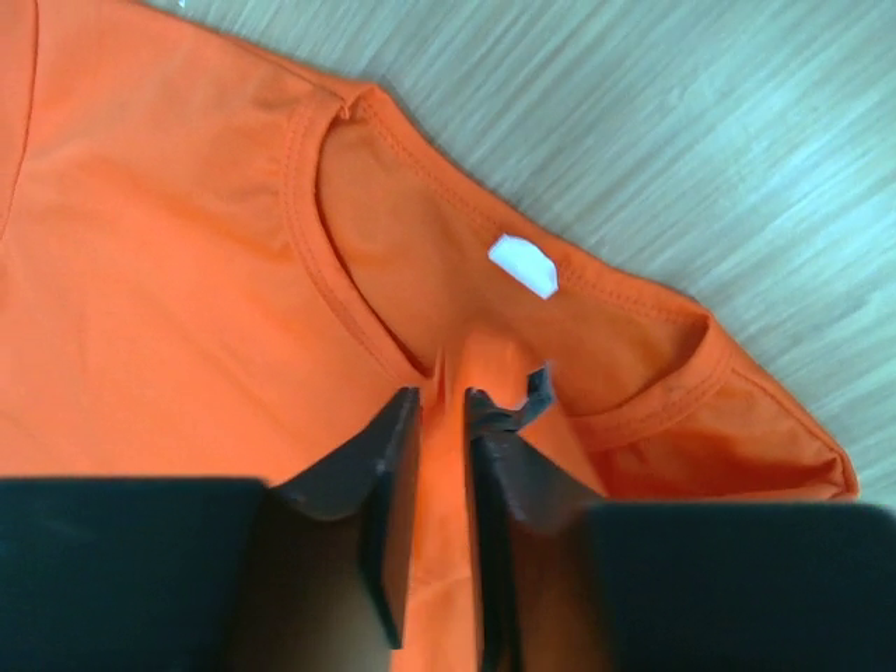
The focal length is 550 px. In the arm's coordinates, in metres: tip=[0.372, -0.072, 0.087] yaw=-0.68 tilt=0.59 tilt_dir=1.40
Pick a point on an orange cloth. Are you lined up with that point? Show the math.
Orange cloth: pixel (241, 251)
Going straight down, the gripper lands at: (502, 317)
Error right in the image ≈ -0.115 m
Error up in the image ≈ 0.019 m
Image right, in the arm's axes = (cos(yaw), sin(yaw)) = (cos(-0.68), sin(-0.68)) = (0.778, -0.629)
Image up, in the arm's axes = (-sin(yaw), cos(yaw)) = (0.629, 0.778)
Move = error right · image right + error up · image up = -0.115 · (0.778, -0.629) + 0.019 · (0.629, 0.778) = (-0.078, 0.087) m
New position = tip + move = (0.372, -0.072) + (-0.078, 0.087) = (0.294, 0.015) m
Length of the move = √((-0.078)² + 0.087²) = 0.117 m
Lined up (within 0.02 m)? 0.117 ≥ 0.02, so no
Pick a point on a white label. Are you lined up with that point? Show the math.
White label: pixel (511, 252)
Going straight down, the gripper lands at: (502, 317)
Error right in the image ≈ 0.003 m
Error up in the image ≈ 0.027 m
Image right, in the arm's axes = (cos(yaw), sin(yaw)) = (cos(-0.68), sin(-0.68)) = (0.778, -0.629)
Image up, in the arm's axes = (-sin(yaw), cos(yaw)) = (0.629, 0.778)
Move = error right · image right + error up · image up = 0.003 · (0.778, -0.629) + 0.027 · (0.629, 0.778) = (0.019, 0.019) m
New position = tip + move = (0.372, -0.072) + (0.019, 0.019) = (0.391, -0.053) m
Length of the move = √(0.019² + 0.019²) = 0.027 m
Lined up (within 0.02 m)? 0.027 ≥ 0.02, so no
